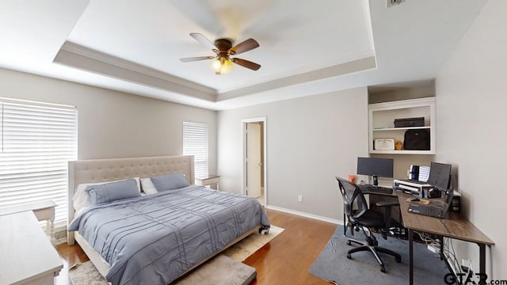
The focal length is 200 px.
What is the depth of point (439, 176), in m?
2.25
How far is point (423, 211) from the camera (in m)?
1.98
